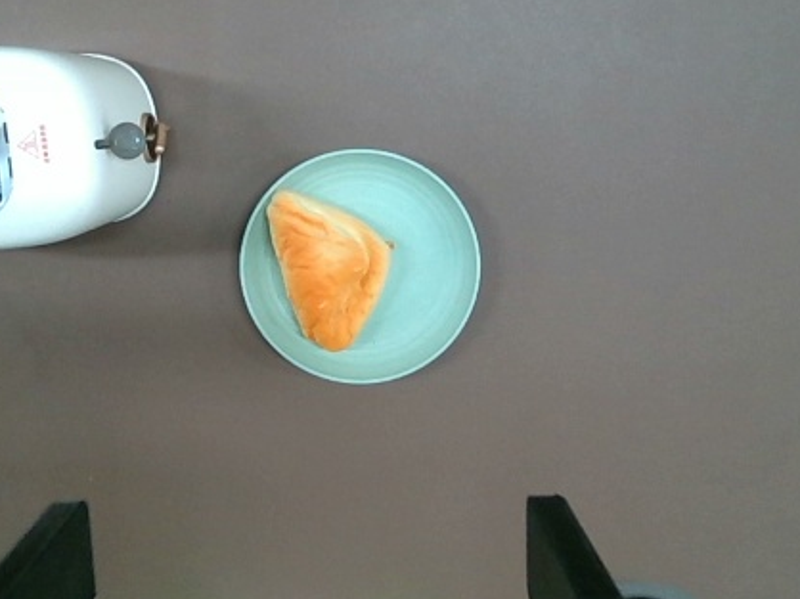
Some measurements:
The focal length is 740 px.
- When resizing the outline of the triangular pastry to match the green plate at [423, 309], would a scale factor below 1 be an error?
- Yes
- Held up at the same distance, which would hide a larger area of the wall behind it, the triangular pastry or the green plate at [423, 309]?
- The green plate
